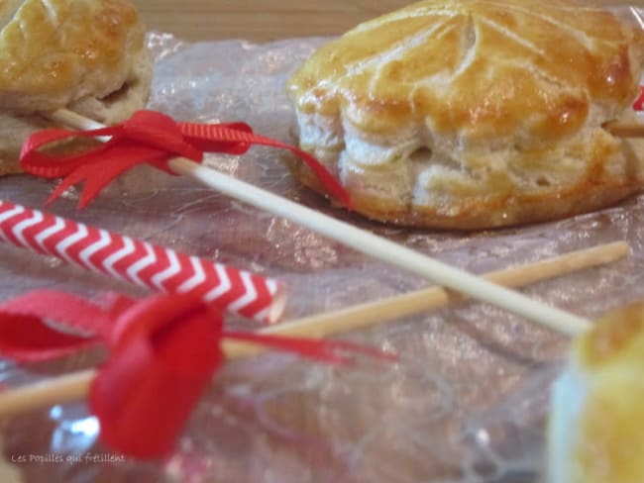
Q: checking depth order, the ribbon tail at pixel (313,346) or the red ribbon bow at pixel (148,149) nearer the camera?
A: ribbon tail
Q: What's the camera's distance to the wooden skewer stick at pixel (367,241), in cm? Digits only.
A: 23.8
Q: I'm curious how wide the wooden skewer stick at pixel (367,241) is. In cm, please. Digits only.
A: 0.4
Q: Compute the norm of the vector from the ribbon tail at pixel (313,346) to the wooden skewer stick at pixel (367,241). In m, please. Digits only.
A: 0.038
